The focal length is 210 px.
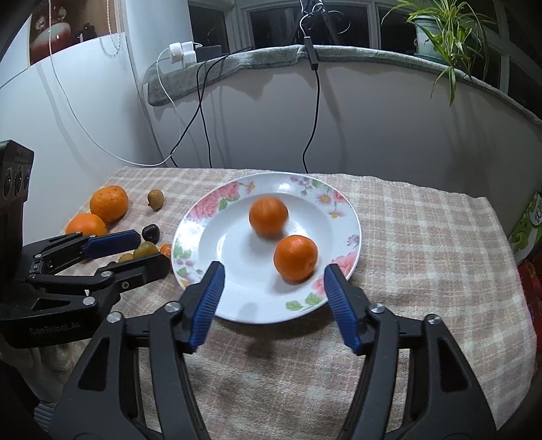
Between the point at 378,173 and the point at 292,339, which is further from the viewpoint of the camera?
the point at 378,173

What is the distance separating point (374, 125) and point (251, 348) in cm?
41.8

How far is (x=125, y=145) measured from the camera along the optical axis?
45.3 centimetres

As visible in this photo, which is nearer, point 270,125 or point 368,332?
point 368,332

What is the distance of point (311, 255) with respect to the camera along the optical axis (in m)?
0.161

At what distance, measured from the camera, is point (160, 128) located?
1.697ft

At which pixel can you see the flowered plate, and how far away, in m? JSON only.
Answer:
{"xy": [210, 206], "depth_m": 0.231}

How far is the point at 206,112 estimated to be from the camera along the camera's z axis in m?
0.448

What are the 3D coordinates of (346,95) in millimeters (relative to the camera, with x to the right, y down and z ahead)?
(140, -227, 334)

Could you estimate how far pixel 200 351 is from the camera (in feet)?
0.437

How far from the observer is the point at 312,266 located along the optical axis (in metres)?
0.165

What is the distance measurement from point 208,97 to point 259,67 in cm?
15.3

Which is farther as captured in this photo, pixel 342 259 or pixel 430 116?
pixel 430 116

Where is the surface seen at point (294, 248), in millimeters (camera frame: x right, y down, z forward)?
(17, 27, 161)

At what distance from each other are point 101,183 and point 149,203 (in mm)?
288

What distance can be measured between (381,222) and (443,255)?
87 millimetres

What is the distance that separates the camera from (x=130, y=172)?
406 millimetres

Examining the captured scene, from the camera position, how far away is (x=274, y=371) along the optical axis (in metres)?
0.120
